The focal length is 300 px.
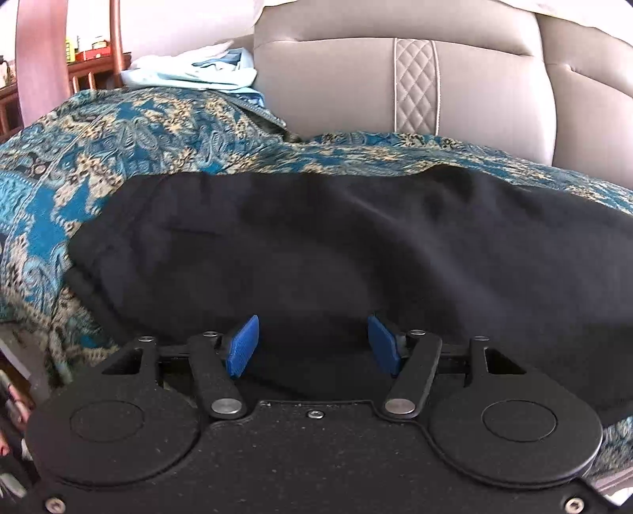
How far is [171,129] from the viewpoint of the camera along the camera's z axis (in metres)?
0.38

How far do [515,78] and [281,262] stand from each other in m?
0.63

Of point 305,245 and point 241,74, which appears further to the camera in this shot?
point 241,74

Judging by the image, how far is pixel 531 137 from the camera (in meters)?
0.47

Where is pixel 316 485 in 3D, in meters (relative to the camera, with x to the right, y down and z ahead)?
(0.000, 0.040, 0.038)

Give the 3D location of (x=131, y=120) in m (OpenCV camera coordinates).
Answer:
(-0.268, -0.187, 0.339)

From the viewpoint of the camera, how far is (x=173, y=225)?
9.55 inches

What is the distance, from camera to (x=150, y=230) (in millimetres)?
235

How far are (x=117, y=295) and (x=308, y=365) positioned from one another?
150mm

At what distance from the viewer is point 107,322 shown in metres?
0.17

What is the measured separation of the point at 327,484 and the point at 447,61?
0.65m

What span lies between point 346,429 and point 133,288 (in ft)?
0.64

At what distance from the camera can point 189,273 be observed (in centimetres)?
19.9

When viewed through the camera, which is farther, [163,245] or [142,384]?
[163,245]

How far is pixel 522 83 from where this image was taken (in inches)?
17.21

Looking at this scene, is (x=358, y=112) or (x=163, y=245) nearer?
(x=163, y=245)

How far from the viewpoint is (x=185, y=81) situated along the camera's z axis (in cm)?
49.6
